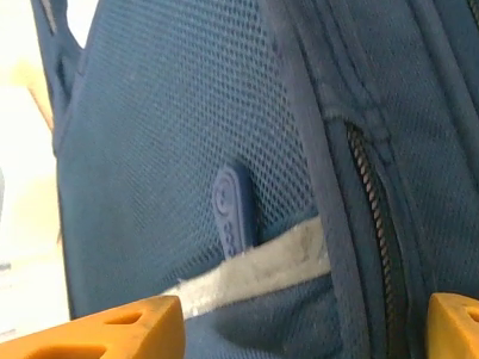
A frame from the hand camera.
How far is the dark zip located at (374, 192) displaced vertically from the end effector's aim, in the end effector frame? Roughly is fine.
26 millimeters up.

How far must the jaws travel forward to reach the level of the dark zip located at (374, 192)? Roughly is fine.
6 millimeters.

How far from the camera would you say the bag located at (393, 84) is? Roughly is fine.
100 millimeters.

How much left-right adjustment before the fingers are lined up with the bag? Roughly is fine.
18 millimeters to the right.

distance left right from fingers to the dark zip located at (374, 192)? Roughly is fine.
13 millimeters to the right.

